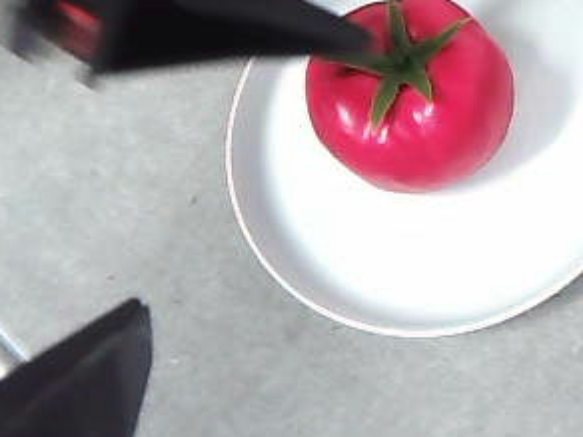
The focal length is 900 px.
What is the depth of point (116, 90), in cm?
45.2
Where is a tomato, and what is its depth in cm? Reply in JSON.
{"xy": [414, 112], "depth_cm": 32.7}
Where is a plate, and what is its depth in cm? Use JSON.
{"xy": [458, 260], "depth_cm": 36.0}
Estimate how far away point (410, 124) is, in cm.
32.8
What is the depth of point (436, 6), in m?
0.345
